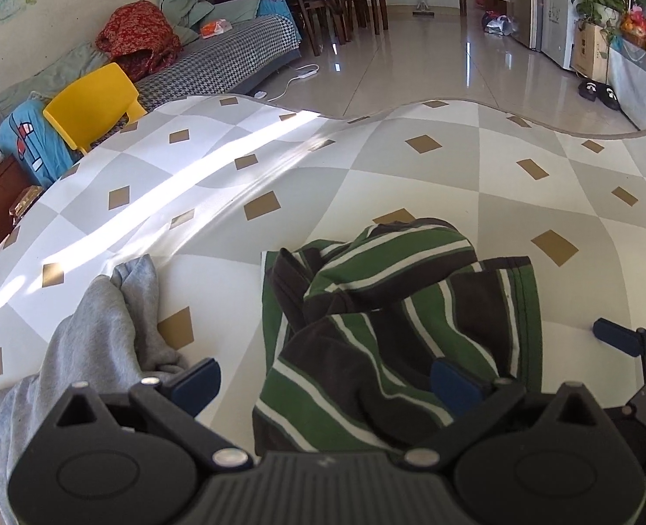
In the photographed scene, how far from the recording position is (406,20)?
280.6 cm

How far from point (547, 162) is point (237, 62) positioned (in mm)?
1324

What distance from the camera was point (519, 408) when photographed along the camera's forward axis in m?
0.075

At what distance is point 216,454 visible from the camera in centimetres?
5.8

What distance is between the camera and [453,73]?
1.505 m

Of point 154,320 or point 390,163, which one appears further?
point 390,163

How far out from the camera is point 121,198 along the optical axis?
50.9cm

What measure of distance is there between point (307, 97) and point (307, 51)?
847 millimetres

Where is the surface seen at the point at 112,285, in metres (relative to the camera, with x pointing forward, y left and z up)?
(0.306, 0.234, -0.022)

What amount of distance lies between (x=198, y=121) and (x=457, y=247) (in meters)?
0.642

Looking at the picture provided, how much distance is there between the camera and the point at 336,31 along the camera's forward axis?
2052 mm

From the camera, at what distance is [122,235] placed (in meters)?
0.480

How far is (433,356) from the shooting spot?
201mm

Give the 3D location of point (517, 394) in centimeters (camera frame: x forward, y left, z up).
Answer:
(7.7, -5.7, -3.8)

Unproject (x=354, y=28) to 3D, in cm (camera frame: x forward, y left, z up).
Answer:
(242.0, -27.8, 216.3)

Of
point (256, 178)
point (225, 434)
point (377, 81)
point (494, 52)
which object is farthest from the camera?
point (494, 52)

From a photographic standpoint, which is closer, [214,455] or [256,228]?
[214,455]

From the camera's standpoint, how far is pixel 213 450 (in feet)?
0.195

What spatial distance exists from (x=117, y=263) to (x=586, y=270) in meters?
0.604

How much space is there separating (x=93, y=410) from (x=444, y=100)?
69.3 centimetres

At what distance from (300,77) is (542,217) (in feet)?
5.274

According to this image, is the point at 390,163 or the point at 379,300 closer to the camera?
the point at 379,300

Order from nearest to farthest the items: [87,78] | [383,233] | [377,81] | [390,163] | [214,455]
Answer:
[214,455], [383,233], [390,163], [87,78], [377,81]
